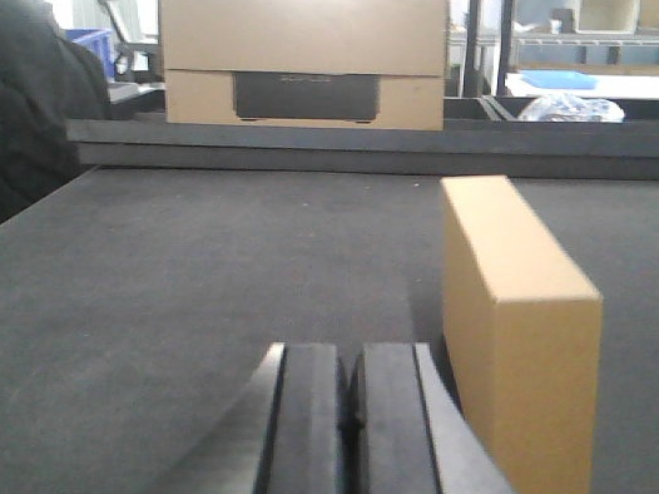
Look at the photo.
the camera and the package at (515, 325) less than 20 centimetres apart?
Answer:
no
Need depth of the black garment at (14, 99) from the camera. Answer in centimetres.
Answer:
around 115.6 centimetres
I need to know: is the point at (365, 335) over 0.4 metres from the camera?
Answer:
yes
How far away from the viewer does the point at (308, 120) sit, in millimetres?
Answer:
around 1048 millimetres
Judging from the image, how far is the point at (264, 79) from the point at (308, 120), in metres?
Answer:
around 0.100 metres
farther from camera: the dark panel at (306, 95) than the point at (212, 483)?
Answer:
yes
